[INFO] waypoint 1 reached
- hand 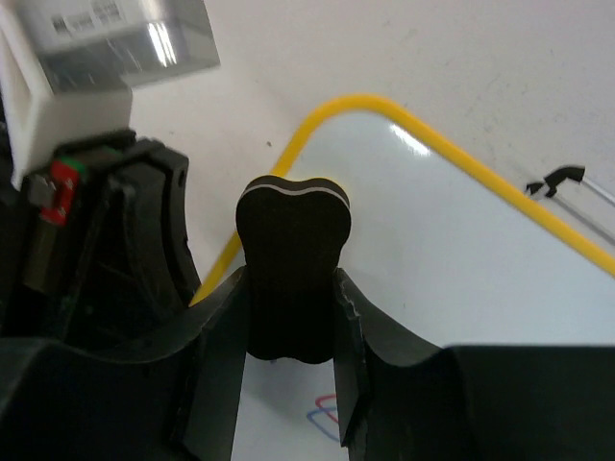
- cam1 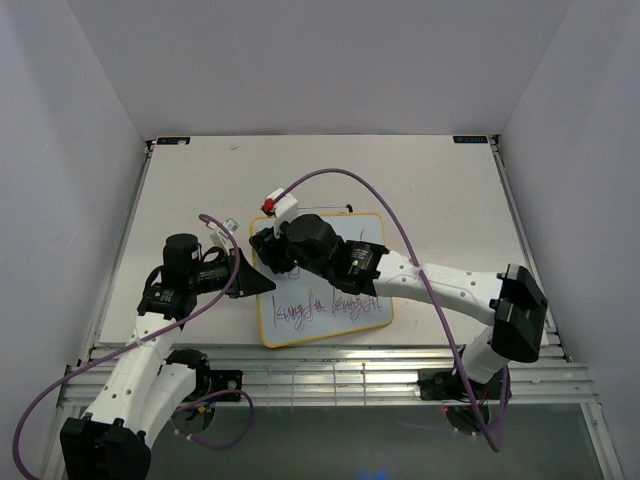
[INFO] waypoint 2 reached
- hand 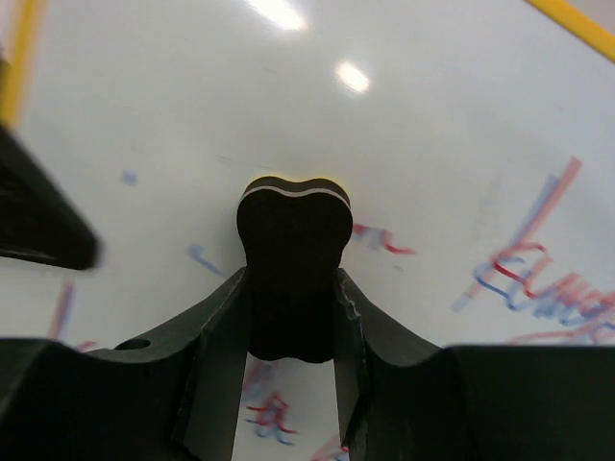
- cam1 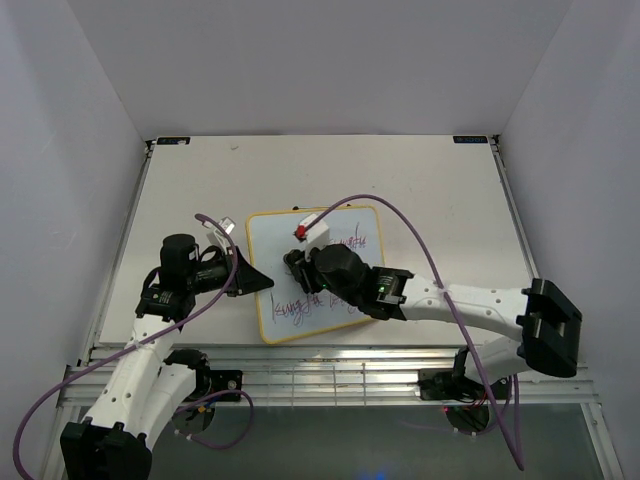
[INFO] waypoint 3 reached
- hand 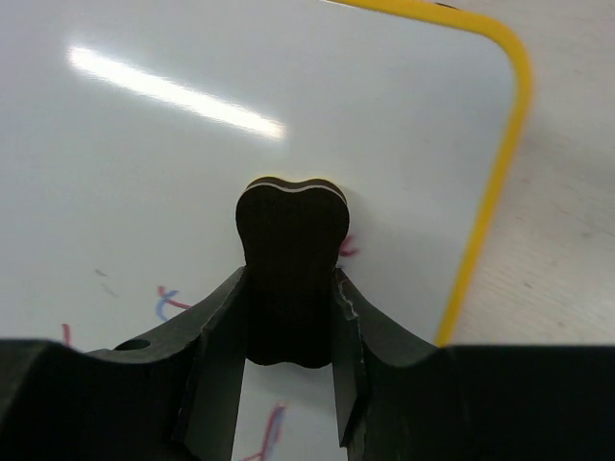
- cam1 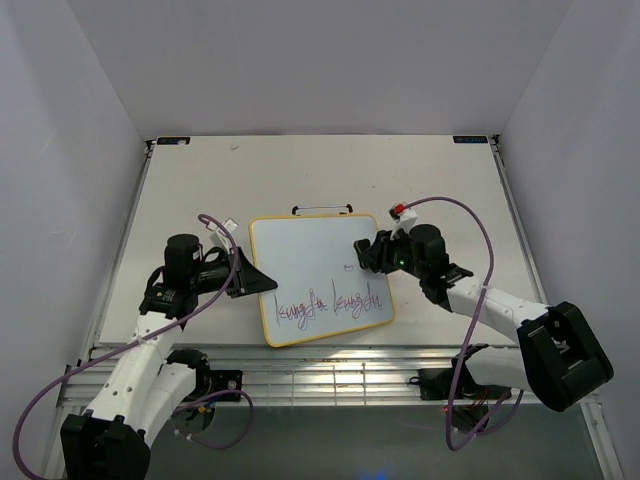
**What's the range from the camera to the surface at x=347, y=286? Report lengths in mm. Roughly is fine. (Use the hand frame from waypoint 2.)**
Estimated at 124mm.

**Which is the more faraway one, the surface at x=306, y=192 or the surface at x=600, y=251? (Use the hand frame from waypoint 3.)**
The surface at x=600, y=251, by depth.

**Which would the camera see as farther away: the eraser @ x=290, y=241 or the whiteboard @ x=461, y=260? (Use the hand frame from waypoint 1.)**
I'd go with the whiteboard.

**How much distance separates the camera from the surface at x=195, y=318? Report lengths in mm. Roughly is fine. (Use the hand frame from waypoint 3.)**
Maybe 95mm.

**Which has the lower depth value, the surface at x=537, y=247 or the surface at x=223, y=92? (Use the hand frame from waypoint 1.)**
Pretty sure it's the surface at x=537, y=247.

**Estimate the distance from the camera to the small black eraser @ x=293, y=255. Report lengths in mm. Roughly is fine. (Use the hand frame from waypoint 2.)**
It's roughly 131mm from the lens.

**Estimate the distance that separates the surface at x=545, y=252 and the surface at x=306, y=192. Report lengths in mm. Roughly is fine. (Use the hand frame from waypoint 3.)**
Just about 142mm.

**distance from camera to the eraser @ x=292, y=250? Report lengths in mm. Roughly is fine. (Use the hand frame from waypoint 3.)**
Roughly 141mm.

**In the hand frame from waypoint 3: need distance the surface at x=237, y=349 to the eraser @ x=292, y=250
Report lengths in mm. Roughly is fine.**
About 42mm apart.

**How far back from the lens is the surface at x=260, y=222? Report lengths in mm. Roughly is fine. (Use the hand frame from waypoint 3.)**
The surface at x=260, y=222 sits about 138mm away.

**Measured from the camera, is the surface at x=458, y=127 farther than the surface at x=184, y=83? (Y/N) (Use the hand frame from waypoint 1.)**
N

